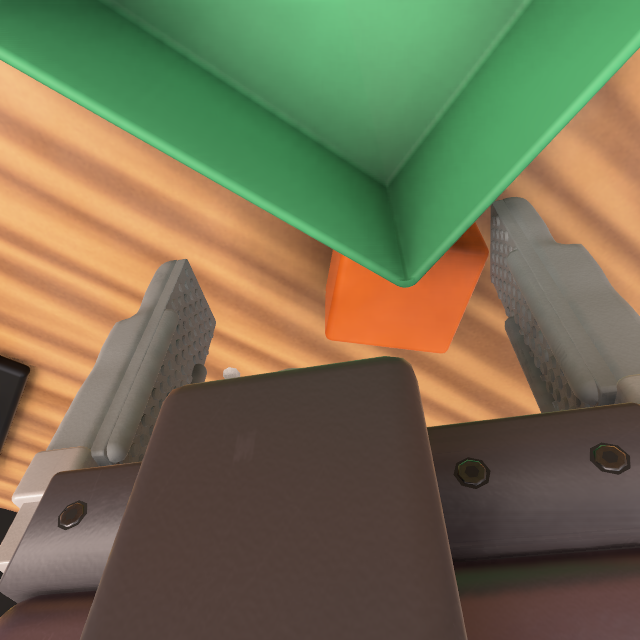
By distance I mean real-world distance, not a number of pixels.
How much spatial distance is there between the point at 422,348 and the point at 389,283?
0.114 ft

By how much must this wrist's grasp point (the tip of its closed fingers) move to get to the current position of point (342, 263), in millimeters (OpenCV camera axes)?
(1, -2, 8)

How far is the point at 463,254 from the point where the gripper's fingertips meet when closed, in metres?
0.042

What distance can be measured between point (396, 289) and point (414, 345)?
0.094 ft

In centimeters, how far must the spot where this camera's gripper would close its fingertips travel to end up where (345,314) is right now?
2.6

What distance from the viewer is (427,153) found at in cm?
16.0

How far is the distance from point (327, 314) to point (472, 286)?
0.055 meters

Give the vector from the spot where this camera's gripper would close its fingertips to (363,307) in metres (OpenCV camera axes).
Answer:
(0.009, 0.013, 0.019)

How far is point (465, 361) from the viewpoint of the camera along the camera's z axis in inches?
9.51

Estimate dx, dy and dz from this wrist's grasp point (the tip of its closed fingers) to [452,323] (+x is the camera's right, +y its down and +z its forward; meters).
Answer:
(0.043, 0.019, 0.023)

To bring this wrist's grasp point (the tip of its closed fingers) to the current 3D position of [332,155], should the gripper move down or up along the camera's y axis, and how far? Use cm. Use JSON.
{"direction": "up", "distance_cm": 4.1}

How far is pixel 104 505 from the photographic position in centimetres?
7.5

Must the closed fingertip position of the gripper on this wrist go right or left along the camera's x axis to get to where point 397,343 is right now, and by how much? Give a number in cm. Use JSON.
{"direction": "right", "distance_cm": 2.4}

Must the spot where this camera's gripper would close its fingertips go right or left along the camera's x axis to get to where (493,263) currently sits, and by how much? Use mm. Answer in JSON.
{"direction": "right", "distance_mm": 48}

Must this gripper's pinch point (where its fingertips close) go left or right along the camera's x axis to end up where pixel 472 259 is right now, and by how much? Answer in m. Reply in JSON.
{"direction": "right", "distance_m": 0.045}

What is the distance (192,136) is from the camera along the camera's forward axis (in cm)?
11.9

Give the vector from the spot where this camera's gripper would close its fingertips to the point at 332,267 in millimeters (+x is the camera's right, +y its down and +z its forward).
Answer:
(-2, -4, 33)

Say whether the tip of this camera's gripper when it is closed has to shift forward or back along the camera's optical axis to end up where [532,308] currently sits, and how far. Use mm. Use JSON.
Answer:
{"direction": "back", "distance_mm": 51}

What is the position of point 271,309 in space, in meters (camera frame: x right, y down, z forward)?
(-0.022, -0.005, 0.223)

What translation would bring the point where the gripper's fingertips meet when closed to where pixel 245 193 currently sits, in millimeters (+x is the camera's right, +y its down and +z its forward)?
(-25, -14, -40)
